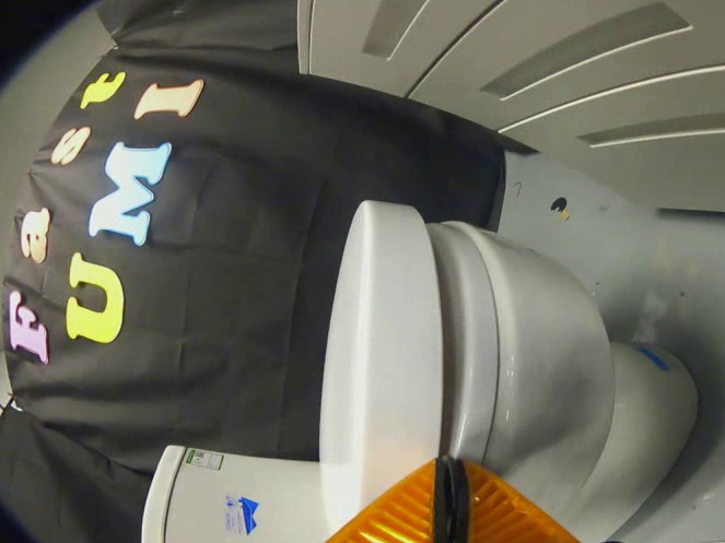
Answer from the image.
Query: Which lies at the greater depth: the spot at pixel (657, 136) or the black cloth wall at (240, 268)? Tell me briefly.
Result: The black cloth wall at (240, 268) is deeper.
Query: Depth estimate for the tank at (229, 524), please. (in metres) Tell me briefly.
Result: I'd say 0.327 m.
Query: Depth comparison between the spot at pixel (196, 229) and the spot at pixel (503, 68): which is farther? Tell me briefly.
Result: My answer is the spot at pixel (196, 229).
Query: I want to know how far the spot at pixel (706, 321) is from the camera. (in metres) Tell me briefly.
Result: Depth: 0.304 m.
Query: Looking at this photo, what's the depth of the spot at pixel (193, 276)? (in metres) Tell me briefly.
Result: The camera is 1.002 m from the spot at pixel (193, 276).
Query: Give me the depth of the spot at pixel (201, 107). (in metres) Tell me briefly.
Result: Estimated at 0.982 m.
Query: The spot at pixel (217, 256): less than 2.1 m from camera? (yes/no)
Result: yes
